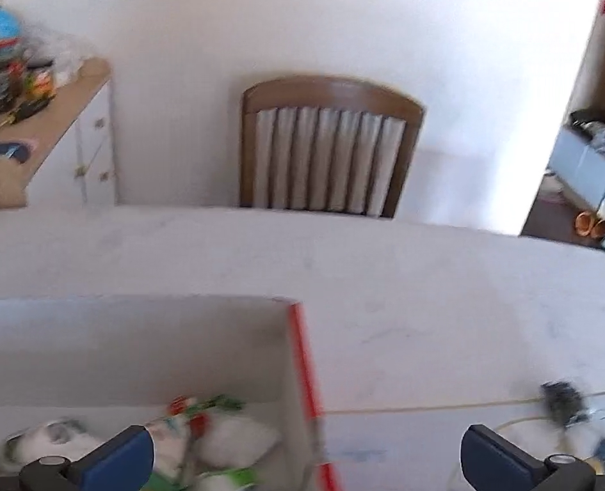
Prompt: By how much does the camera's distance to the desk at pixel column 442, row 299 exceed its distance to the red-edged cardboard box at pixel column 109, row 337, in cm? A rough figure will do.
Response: 21

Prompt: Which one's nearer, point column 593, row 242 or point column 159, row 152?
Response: point column 159, row 152

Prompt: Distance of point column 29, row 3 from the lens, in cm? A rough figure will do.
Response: 94

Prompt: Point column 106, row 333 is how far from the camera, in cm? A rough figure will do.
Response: 31

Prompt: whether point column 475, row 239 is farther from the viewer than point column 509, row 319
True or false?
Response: true

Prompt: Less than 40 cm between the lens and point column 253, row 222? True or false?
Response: false

